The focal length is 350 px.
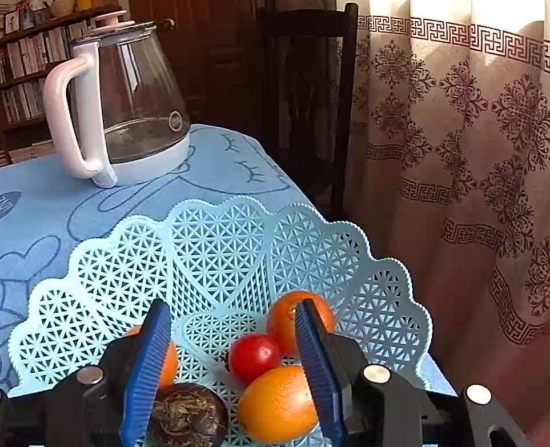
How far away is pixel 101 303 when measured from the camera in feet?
0.670

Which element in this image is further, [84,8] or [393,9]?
[84,8]

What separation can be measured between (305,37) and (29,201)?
103.1 centimetres

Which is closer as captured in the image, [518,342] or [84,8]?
[518,342]

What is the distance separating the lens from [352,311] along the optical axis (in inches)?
7.98

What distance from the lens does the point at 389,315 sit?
0.592ft

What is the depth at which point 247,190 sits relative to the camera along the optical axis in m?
0.364

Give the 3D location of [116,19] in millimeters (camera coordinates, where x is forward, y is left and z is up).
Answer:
(334, 180, 243)

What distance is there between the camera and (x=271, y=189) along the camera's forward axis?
368 mm

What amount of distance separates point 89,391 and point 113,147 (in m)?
0.354

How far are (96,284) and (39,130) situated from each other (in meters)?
2.023

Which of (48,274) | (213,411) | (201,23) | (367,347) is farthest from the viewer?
(201,23)

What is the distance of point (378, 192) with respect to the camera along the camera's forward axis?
109.3cm

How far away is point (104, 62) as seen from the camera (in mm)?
326

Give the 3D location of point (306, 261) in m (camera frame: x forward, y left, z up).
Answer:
(0.234, -0.021, -0.025)

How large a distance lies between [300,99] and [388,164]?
40.6cm

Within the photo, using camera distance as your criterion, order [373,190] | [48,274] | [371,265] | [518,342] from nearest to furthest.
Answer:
[371,265]
[48,274]
[518,342]
[373,190]

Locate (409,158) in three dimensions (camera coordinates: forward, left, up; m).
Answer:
(0.817, -0.336, 0.158)

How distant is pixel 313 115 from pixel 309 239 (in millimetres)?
1057

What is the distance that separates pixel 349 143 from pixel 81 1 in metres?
1.468

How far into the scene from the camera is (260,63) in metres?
1.844

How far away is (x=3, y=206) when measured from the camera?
0.359 meters

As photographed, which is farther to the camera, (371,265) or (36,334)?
(371,265)
